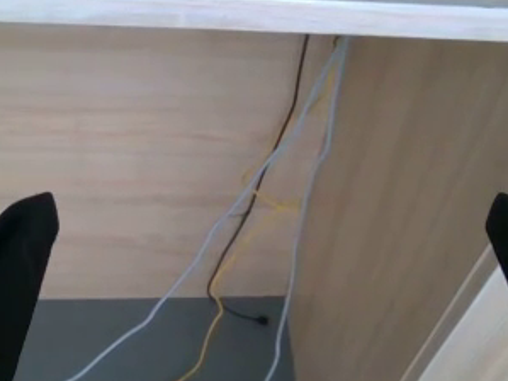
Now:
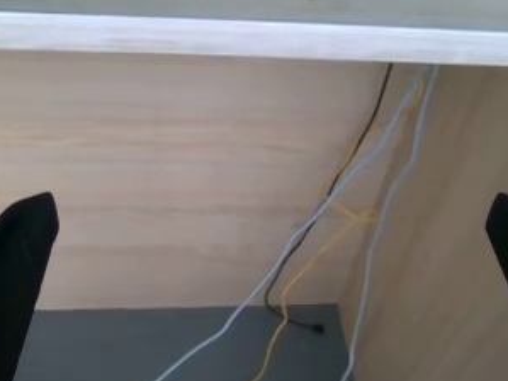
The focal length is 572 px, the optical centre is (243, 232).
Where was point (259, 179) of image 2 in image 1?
[187, 167]
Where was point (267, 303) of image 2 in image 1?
[209, 295]
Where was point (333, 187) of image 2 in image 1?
[263, 177]
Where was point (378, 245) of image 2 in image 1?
[310, 236]
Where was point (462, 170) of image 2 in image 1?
[367, 157]
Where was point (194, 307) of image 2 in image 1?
[139, 297]
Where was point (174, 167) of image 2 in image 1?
[99, 155]
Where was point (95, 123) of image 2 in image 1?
[15, 109]
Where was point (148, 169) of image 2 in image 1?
[74, 156]
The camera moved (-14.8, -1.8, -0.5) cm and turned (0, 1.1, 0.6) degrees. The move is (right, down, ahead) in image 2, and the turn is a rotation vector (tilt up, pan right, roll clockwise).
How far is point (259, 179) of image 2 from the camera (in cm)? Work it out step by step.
Match in image 1: (187, 167)
Lens distortion: small
Without the rotation = (187, 167) rotated by (0, -1.1, -0.6) degrees = (175, 168)
Parallax in x = 175 - 259 = -84 px
Pixels from centre = 175 - 243 = -68 px
Depth = (focal length * move right - pixels from centre * move ahead) / parallax = (572 * (-14.8) - (-68) * (-0.5)) / (-84) = (-8465.6 - 34) / (-84) = -8499.6 / (-84) = 101.2 cm
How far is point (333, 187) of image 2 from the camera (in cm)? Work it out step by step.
Match in image 1: (263, 177)
Lens distortion: small
Without the rotation = (263, 177) rotated by (0, -1.1, -0.6) degrees = (251, 177)
Parallax in x = 251 - 333 = -82 px
Pixels from centre = 251 - 243 = 8 px
Depth = (focal length * move right - pixels from centre * move ahead) / parallax = (572 * (-14.8) - 8 * (-0.5)) / (-82) = (-8465.6 - (-4)) / (-82) = -8461.6 / (-82) = 103.2 cm
